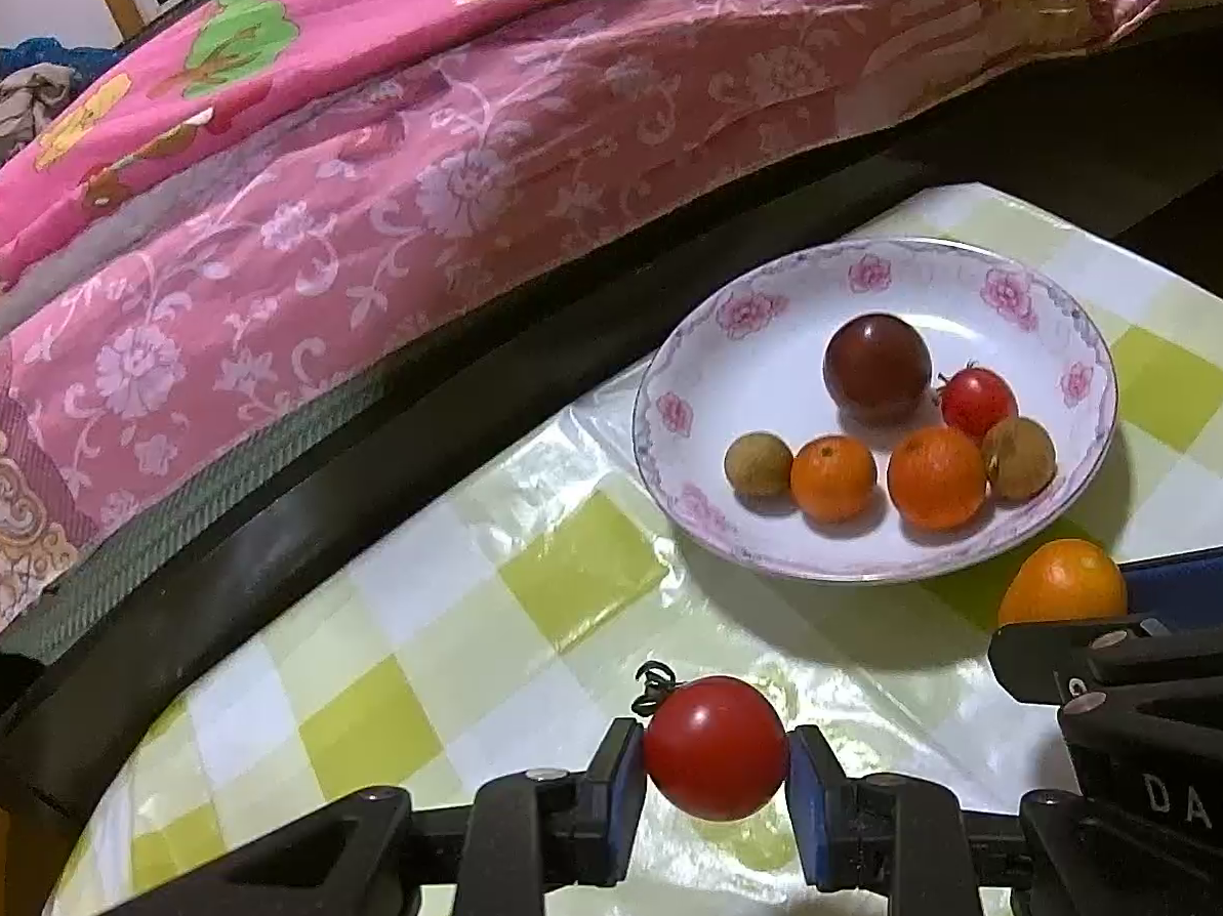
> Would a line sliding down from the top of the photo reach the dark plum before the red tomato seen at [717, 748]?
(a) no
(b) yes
b
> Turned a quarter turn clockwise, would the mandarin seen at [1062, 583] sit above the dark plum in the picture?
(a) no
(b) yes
a
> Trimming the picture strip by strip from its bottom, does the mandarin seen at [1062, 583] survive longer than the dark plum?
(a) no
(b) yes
a
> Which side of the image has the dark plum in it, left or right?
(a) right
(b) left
a
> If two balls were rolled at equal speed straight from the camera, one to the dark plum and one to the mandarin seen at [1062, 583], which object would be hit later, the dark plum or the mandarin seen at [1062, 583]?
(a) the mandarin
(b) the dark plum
b
